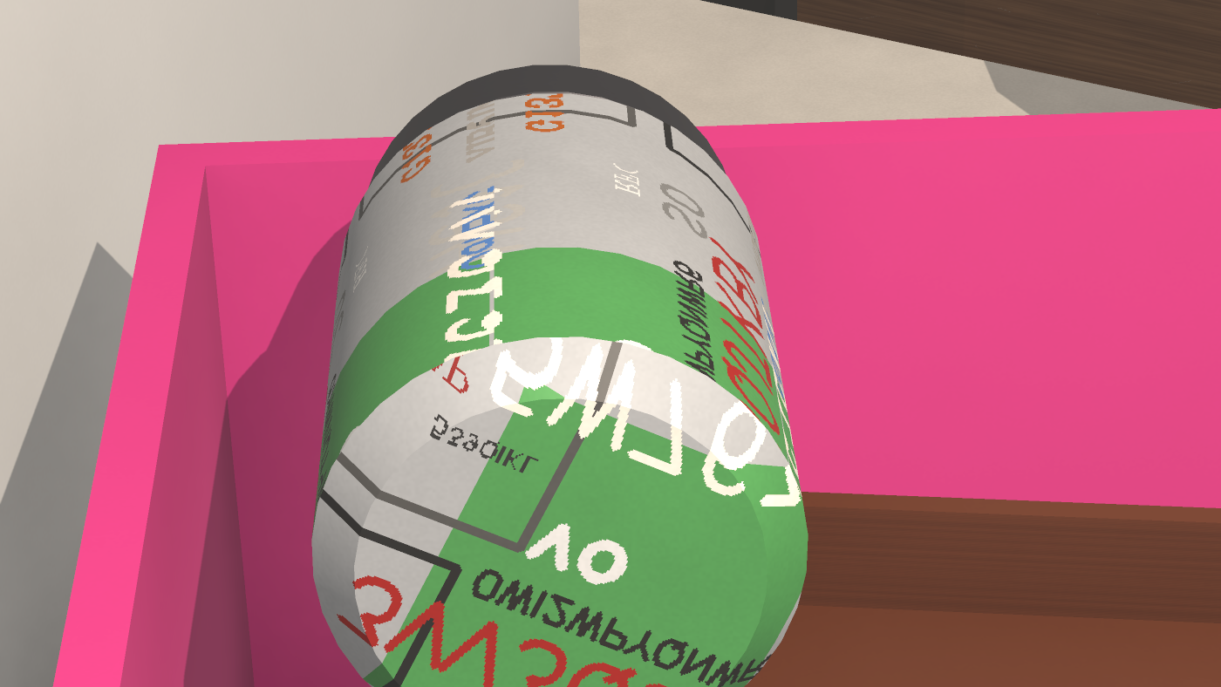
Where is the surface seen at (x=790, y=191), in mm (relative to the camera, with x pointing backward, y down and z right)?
(-534, -27, 31)

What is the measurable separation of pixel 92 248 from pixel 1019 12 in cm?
223.0

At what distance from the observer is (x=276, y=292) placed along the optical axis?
54.0 cm

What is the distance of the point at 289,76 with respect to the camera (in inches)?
25.14

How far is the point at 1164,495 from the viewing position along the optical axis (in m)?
0.569

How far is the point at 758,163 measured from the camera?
1.742ft

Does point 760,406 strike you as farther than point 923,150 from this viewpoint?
No

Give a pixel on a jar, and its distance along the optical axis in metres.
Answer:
[555, 404], 0.402 metres

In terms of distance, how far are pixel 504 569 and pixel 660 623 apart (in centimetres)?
2.3

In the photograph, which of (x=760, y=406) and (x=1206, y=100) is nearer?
(x=760, y=406)

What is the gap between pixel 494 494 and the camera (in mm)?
408

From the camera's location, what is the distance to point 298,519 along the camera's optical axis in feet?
1.850

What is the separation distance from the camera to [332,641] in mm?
578

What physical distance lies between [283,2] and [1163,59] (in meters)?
2.092

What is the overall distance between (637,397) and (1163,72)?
2277 mm

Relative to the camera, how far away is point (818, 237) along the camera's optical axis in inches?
21.21

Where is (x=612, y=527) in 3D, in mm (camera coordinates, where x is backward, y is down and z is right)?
(-411, 25, 0)

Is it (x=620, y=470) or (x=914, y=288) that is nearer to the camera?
(x=620, y=470)
